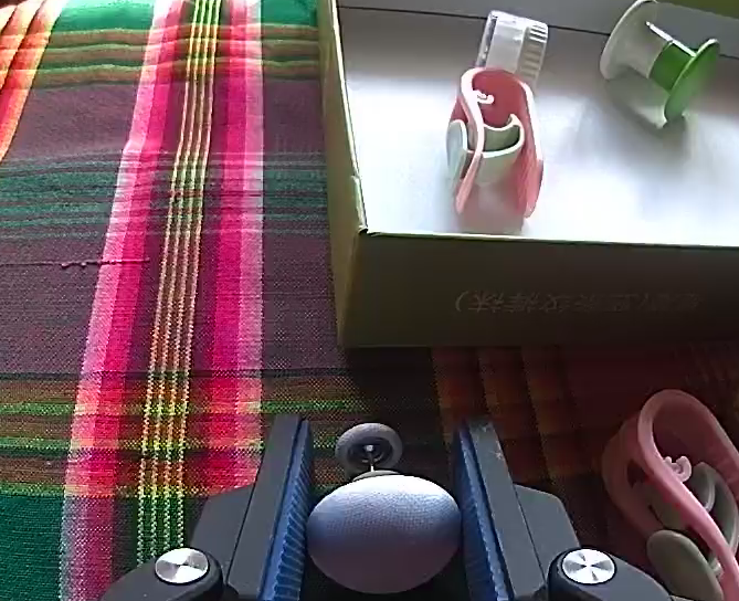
The range from the camera to the spot at (120, 344) is 14.1 centimeters.
The distance of the spot at (359, 122) from the spot at (394, 284) is about 8.0 centimeters.
Relative to the camera, the spot at (394, 284) sits at a depth of 12.7 centimeters.
The spot at (359, 122) has a depth from the camera of 19.0 centimeters.
The spot at (266, 486) is at a depth of 9.8 centimeters.
Judging by eye, the spot at (200, 240) is 16.0 centimeters from the camera.
Checking the spot at (551, 143) against the spot at (296, 267), the one with less depth is the spot at (296, 267).
Measured in 3D, the distance from the spot at (120, 344) to the spot at (200, 240) is 3.4 centimeters.
